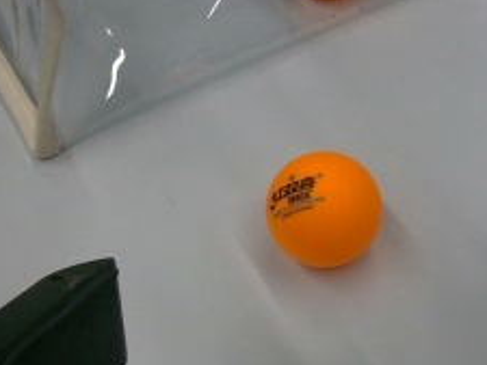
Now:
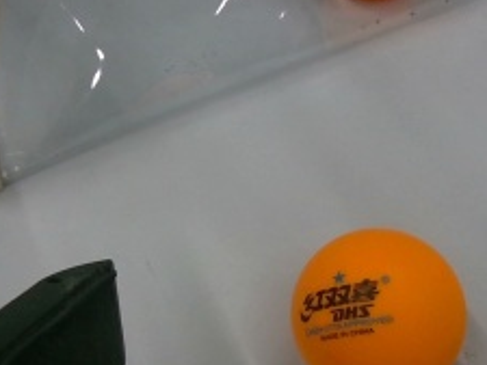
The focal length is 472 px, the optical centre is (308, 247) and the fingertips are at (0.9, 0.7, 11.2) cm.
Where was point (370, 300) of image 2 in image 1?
[310, 187]
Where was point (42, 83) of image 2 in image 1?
[81, 77]
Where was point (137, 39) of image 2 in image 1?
[150, 41]
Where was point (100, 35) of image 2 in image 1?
[123, 39]
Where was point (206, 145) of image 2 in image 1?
[205, 115]
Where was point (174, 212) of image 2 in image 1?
[185, 163]
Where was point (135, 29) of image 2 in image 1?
[148, 32]
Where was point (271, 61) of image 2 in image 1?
[251, 50]
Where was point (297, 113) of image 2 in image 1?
[272, 88]
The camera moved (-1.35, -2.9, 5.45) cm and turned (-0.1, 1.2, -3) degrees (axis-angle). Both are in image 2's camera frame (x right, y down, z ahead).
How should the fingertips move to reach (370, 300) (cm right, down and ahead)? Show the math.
In image 1: (310, 187)
Lens distortion: small
With the camera's turn undone = (310, 187) rotated by (0.1, -1.2, 3) degrees = (303, 186)
Disparity in y = 186 - 300 = -114 px
Pixels from centre = 186 - 247 = -61 px
Depth = (focal length × move down - pixels from centre × move ahead) / disparity = (472 × (-2.9) - (-61) × 5.45) / (-114) = (-1368.8 - (-332.45)) / (-114) = -1036.35 / (-114) = 9.1 cm
Right of the camera = (x - centre x) × depth / focal length = (370 - 308) × 9.1 / 472 = 1.2 cm
Down from the camera = (y - centre y) × depth / focal length = (300 - 247) × 9.1 / 472 = 1.0 cm
Offset = (right, down, depth) - fingertips = (1.2, 1.0, 9.1) - (0.9, 0.7, 11.2) = (0.3, 0.3, -2.1) cm
Would the fingertips close on that exact spot? yes
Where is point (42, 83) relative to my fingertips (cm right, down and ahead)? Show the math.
In image 1: (81, 77)
Lens distortion: small
With the camera's turn undone = (81, 77) rotated by (0.1, -1.2, 3) degrees = (78, 62)
Disparity in x = 78 - 42 = 36 px
Pixels from centre = 78 - 308 = -230 px
Depth = (focal length × move right - pixels from centre × move ahead) / disparity = (472 × (-1.35) - (-230) × 5.45) / 36 = (-637.2 - (-1253.5)) / 36 = 616.3 / 36 = 17.1 cm
Right of the camera ≈ -9.8 cm
Down from the camera ≈ -6.0 cm
Offset = (right, down, depth) - fingertips = (-9.8, -6.0, 17.1) - (0.9, 0.7, 11.2) = (-10.7, -6.7, 5.9) cm
Would the fingertips close on that exact spot? no
